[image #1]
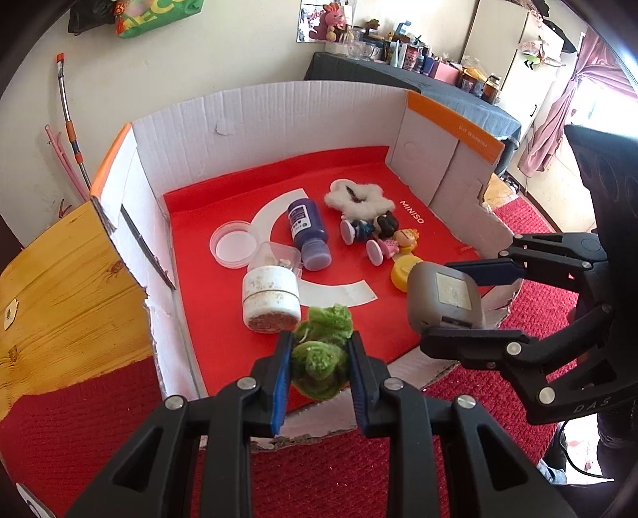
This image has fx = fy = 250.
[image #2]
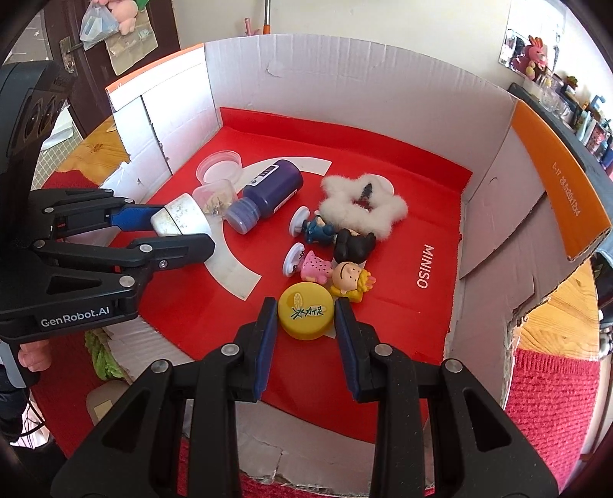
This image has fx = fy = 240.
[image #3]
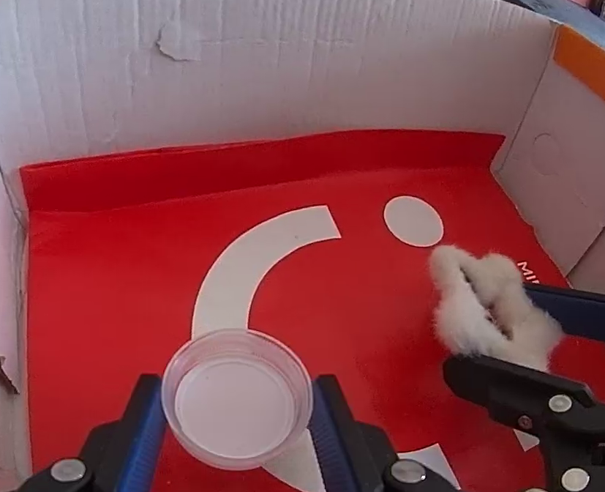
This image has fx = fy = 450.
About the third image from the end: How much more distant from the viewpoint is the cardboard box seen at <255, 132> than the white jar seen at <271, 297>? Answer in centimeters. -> The cardboard box seen at <255, 132> sits deeper in the scene than the white jar seen at <271, 297>, by 5.4 centimeters.
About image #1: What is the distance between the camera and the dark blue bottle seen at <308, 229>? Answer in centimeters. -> Relative to the camera, the dark blue bottle seen at <308, 229> sits at a depth of 17.7 centimeters.
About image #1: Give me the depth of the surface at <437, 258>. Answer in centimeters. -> The surface at <437, 258> is at a depth of 20.2 centimeters.
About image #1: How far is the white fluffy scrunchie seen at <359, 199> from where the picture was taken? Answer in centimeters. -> Seen from the camera, the white fluffy scrunchie seen at <359, 199> lies at a depth of 22.9 centimeters.
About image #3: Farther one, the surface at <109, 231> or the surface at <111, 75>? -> Seen from the camera, of the surface at <109, 231> and the surface at <111, 75> the further one is the surface at <109, 231>.
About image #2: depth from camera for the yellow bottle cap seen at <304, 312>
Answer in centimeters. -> The distance between the lens and the yellow bottle cap seen at <304, 312> is 11.4 centimeters.
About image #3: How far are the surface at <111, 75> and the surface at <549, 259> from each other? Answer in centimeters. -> The 3D distance between the surface at <111, 75> and the surface at <549, 259> comes to 23.1 centimeters.
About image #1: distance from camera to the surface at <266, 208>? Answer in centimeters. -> From where the picture was taken, the surface at <266, 208> is about 21.9 centimeters away.
